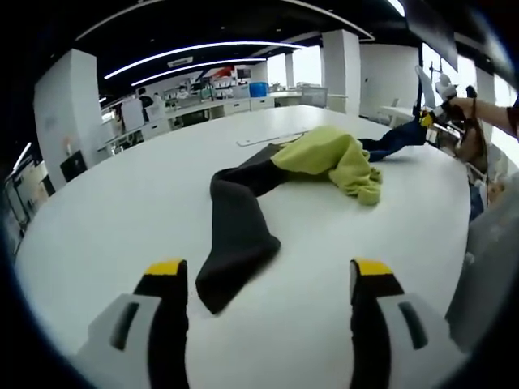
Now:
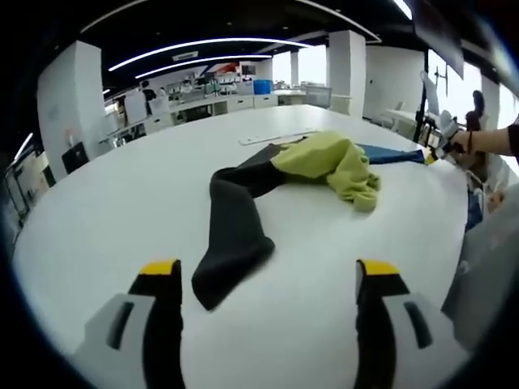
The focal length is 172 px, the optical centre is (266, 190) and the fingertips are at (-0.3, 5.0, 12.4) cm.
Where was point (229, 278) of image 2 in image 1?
[236, 278]
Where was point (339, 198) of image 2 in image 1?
[342, 194]
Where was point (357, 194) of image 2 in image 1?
[361, 188]
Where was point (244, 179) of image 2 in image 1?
[245, 179]
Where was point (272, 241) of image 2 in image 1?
[278, 240]
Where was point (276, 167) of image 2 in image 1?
[277, 165]
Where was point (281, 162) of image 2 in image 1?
[282, 160]
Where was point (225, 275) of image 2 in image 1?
[231, 275]
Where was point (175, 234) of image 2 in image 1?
[177, 236]
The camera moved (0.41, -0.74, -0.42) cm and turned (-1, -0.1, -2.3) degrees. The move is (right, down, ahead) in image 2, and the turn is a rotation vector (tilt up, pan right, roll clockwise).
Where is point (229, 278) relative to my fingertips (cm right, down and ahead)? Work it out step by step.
Same point in image 1: (236, 278)
Lens distortion: too large to triangulate
Depth by eye ≈ 16.2 cm
Right of the camera ≈ -3.9 cm
Down from the camera ≈ 9.3 cm
Offset = (right, down, depth) - fingertips = (-3.9, 9.3, 16.2) - (-0.3, 5.0, 12.4) = (-3.6, 4.3, 3.8) cm
If I closed now, would that point be between the fingertips? no
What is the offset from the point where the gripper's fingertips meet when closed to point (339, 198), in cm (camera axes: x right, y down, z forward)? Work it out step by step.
Same point in image 1: (342, 194)
Lens distortion: small
Corrected for the turn = (342, 194) rotated by (1, 0.1, 2.3) degrees = (342, 194)
Parallax in y = 194 - 198 = -4 px, too small to triangulate
Depth by eye ≈ 27.7 cm
Right of the camera ≈ 12.5 cm
Down from the camera ≈ 1.5 cm
Offset = (right, down, depth) - fingertips = (12.5, 1.5, 27.7) - (-0.3, 5.0, 12.4) = (12.8, -3.5, 15.3) cm
If I closed now, would that point be between the fingertips? no
